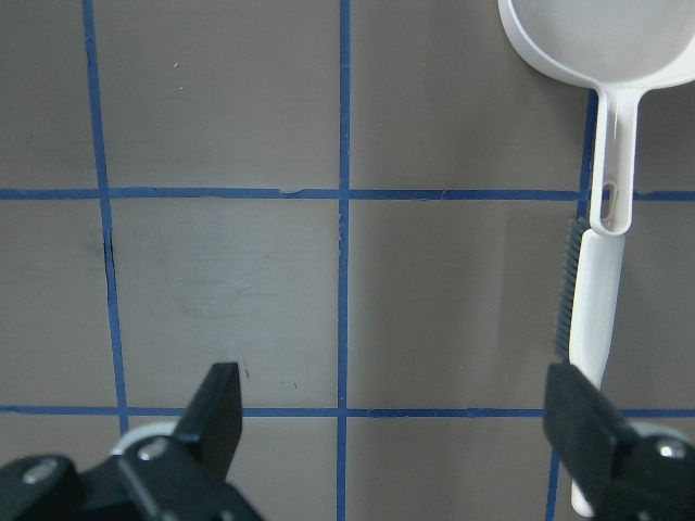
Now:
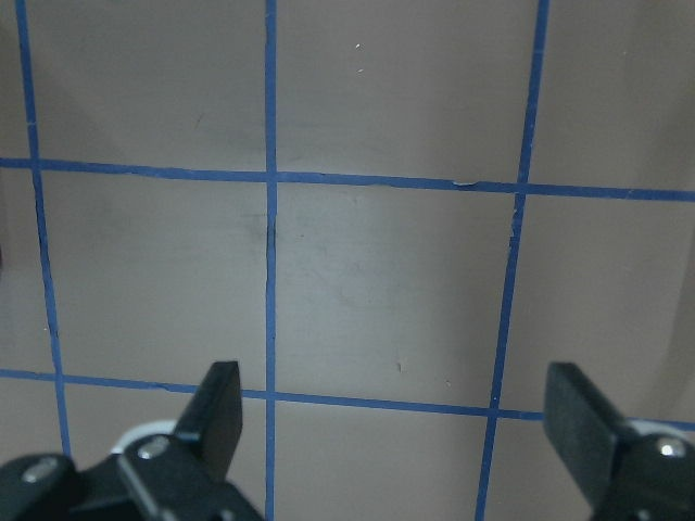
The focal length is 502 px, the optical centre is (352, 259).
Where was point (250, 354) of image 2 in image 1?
[98, 371]
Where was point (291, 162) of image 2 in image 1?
[122, 178]
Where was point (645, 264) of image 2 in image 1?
[466, 259]
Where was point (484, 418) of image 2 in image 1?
[334, 418]
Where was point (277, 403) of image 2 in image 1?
[130, 418]
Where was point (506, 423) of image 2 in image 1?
[355, 422]
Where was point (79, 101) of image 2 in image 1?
out of view
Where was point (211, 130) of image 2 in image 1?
[41, 152]
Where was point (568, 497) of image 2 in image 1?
[419, 490]
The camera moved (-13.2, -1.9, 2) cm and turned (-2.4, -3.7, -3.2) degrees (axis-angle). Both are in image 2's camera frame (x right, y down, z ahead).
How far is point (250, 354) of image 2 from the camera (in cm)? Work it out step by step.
Match in image 1: (98, 371)
Lens distortion: small
Corrected for the turn = (98, 371) rotated by (2.4, 3.7, 3.2) degrees = (134, 333)
Disparity in x = 134 - 250 = -116 px
Pixels from centre = 134 - 352 = -218 px
Depth = (focal length * move right - pixels from centre * move ahead) / disparity = (502 * (-13.2) - (-218) * 2) / (-116) = (-6626.4 - (-436)) / (-116) = -6190.4 / (-116) = 53.4 cm
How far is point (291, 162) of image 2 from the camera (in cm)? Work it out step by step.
Match in image 1: (122, 178)
Lens distortion: small
Corrected for the turn = (122, 178) rotated by (2.4, 3.7, 3.2) degrees = (164, 147)
Disparity in x = 164 - 291 = -127 px
Pixels from centre = 164 - 352 = -188 px
Depth = (focal length * move right - pixels from centre * move ahead) / disparity = (502 * (-13.2) - (-188) * 2) / (-127) = (-6626.4 - (-376)) / (-127) = -6250.4 / (-127) = 49.2 cm
